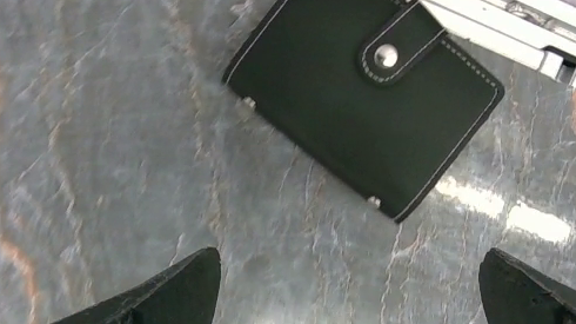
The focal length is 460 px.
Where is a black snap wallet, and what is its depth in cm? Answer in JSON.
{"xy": [349, 67], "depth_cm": 20.3}
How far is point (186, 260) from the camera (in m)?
0.13
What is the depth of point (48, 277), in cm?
22.6
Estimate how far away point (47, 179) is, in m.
0.22
